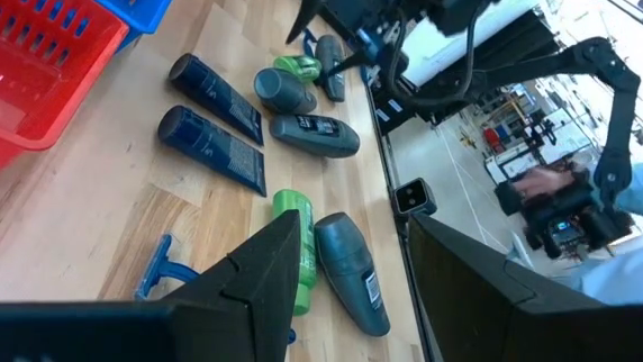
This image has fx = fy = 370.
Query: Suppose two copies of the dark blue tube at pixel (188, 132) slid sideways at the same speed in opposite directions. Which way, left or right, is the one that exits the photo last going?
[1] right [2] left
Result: 1
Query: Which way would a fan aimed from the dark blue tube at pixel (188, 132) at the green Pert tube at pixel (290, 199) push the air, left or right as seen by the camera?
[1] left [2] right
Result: 2
